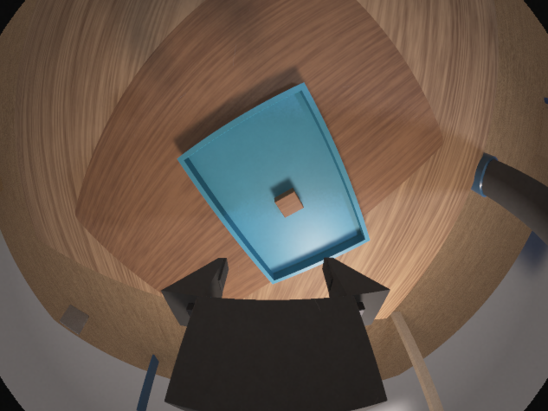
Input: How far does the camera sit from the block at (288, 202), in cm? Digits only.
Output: 24.9
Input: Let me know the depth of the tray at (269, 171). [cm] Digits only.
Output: 24.5
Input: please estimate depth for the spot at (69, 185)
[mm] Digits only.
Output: 239
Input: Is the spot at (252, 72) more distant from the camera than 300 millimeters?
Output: No.
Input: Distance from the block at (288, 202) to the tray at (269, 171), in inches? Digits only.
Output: 1.8
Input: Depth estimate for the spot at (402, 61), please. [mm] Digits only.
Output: 181
